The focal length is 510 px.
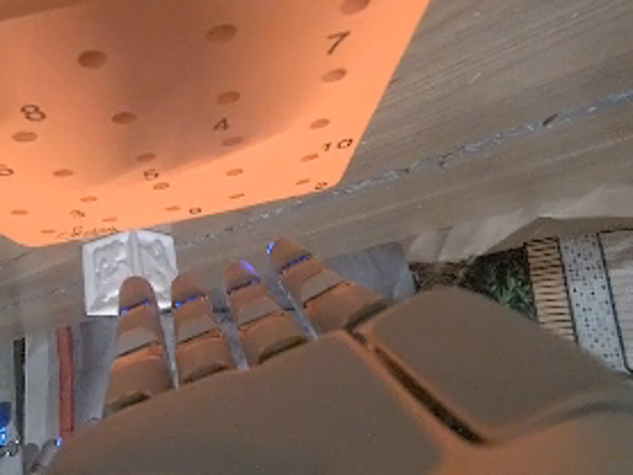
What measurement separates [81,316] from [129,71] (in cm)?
65.7

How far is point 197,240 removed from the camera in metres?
0.425

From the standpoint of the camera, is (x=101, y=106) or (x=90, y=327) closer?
(x=101, y=106)

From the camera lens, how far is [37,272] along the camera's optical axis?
41.0 centimetres

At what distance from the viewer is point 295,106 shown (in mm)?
212

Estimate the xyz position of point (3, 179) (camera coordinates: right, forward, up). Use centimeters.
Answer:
(-13.9, 20.3, 2.4)

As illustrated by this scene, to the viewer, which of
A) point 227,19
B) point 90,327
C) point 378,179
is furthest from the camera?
point 90,327

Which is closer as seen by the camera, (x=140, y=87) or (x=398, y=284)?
(x=140, y=87)

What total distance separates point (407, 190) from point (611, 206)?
9.88 inches

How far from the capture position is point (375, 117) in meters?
0.266

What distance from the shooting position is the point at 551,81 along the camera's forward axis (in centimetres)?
27.8

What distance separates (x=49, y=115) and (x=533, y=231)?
51.1cm

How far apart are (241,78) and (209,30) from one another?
3.1 cm

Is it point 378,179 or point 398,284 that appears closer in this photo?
point 378,179

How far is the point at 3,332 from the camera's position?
709mm

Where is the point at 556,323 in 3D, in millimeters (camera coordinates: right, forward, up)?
(216, 555, -76)

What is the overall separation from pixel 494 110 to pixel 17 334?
2.544 ft

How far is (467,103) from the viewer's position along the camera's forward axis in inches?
11.02

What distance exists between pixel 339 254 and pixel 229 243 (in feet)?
0.675

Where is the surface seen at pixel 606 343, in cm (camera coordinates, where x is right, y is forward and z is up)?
(25.0, 54.0, -8.9)

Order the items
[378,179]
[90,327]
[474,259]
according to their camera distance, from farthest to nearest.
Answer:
[90,327], [474,259], [378,179]

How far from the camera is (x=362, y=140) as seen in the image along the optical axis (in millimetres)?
289

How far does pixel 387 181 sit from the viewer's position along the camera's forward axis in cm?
37.8
